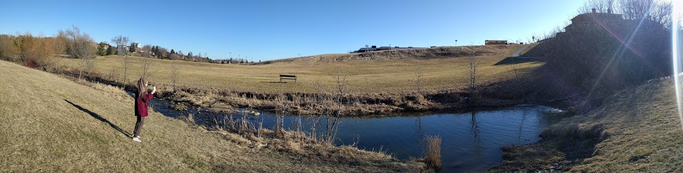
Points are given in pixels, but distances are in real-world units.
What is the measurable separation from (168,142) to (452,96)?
95.5 ft

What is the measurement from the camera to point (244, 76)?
52.6 m

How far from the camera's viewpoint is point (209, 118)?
23.6 meters

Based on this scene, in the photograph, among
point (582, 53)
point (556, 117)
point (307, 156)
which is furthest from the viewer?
point (582, 53)

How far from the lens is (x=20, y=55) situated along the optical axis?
4569 cm

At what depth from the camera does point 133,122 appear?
13586 mm

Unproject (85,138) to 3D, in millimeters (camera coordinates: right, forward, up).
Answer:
(-7199, 9703, -1474)

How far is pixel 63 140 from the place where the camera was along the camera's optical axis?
29.9 feet

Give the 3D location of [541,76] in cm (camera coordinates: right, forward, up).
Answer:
(2392, 4128, 124)

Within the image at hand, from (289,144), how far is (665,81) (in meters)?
23.5

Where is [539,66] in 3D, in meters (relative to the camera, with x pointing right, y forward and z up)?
(28.97, 50.34, 2.97)

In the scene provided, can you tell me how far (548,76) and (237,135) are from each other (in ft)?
122

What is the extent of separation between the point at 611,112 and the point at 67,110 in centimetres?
2462

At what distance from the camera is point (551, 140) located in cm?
1744

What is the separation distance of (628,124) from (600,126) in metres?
1.10

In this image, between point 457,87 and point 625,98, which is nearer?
point 625,98

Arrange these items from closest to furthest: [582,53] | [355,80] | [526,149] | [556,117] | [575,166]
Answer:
[575,166]
[526,149]
[556,117]
[582,53]
[355,80]

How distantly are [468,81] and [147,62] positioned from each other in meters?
62.5

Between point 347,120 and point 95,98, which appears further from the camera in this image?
point 347,120

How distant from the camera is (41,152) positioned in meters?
8.12

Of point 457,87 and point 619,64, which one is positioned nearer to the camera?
point 619,64

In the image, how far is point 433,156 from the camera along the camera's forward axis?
1431cm

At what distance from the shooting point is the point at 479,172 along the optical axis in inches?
534
